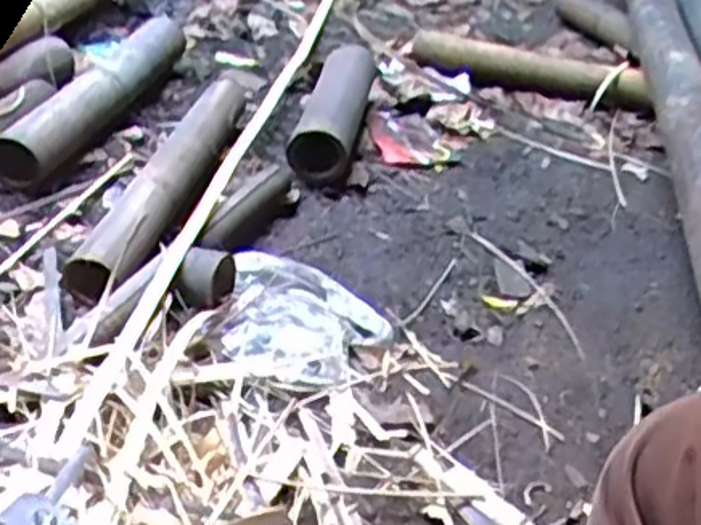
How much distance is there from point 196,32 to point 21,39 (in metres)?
0.386

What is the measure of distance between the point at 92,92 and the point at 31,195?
0.188 m

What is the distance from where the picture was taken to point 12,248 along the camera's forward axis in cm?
106.8

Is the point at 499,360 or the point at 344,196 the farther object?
the point at 344,196

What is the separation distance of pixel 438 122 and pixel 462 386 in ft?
2.057

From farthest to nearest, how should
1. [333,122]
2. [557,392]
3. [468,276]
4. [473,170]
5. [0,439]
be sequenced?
[473,170] → [333,122] → [468,276] → [557,392] → [0,439]

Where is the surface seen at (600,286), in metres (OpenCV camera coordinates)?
(0.305, 0.029, 1.115)

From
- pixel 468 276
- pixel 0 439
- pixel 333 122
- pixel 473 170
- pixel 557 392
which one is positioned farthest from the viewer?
pixel 473 170

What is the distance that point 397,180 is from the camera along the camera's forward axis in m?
1.294

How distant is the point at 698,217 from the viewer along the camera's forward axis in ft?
3.342

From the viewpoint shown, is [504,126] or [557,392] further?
[504,126]

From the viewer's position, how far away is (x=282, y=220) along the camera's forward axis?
3.856 ft

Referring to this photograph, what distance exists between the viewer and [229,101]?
131.2 cm

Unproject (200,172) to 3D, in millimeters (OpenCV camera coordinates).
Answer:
(-193, -115, 1156)

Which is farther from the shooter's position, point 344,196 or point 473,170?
point 473,170

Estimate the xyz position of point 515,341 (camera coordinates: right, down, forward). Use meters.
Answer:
(0.186, 0.089, 1.027)

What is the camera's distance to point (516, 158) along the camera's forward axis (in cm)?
142.3

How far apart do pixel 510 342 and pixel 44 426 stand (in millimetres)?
508

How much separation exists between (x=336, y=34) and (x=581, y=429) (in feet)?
3.450

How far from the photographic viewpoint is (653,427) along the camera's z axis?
405 mm

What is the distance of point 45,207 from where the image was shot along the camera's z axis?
3.726ft

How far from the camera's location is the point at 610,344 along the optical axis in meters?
1.034

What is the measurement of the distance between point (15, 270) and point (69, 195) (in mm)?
167
